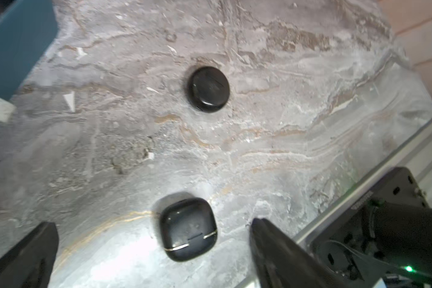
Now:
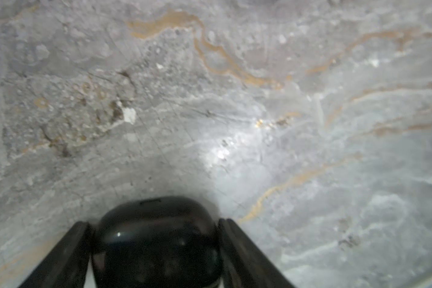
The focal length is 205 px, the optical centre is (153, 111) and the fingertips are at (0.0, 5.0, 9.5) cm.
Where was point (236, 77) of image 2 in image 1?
[196, 142]
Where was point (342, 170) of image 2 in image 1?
[242, 187]
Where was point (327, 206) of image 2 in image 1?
[238, 205]
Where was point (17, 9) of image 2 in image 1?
[107, 106]
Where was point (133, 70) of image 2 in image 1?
[153, 136]
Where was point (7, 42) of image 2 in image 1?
[101, 119]
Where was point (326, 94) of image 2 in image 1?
[231, 152]
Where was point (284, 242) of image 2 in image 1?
[221, 225]
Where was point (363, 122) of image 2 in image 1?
[247, 165]
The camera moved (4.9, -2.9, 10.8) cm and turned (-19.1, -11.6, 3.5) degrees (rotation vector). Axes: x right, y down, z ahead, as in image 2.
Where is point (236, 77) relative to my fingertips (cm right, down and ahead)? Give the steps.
In image 1: (196, 142)
Lens distortion: small
Corrected for the turn = (196, 142) rotated by (19.1, 11.6, -3.5) degrees = (243, 68)
Disparity in y = 68 - 77 = -9 px, too small to triangulate
Depth by eye ≈ 9.1 cm
Right of the camera = (x - centre x) × depth / focal length = (236 - 153) × 9.1 / 205 = 3.7 cm
Down from the camera = (y - centre y) × depth / focal length = (77 - 111) × 9.1 / 205 = -1.5 cm
Offset = (right, down, depth) - fingertips = (3.7, -1.5, 9.1) - (0.0, 5.0, 9.5) = (3.7, -6.5, -0.4) cm
Would closing now pinch that exact spot? no
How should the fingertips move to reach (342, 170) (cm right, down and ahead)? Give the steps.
In image 1: (242, 187)
Lens distortion: small, but non-square pixels can throw off triangulation
Depth by eye ≈ 9.8 cm
Right of the camera = (x - centre x) × depth / focal length = (342 - 153) × 9.8 / 205 = 9.0 cm
Down from the camera = (y - centre y) × depth / focal length = (170 - 111) × 9.8 / 205 = 2.8 cm
Offset = (right, down, depth) - fingertips = (9.0, 2.8, 9.8) - (0.0, 5.0, 9.5) = (9.0, -2.2, 0.3) cm
Would closing now pinch that exact spot? no
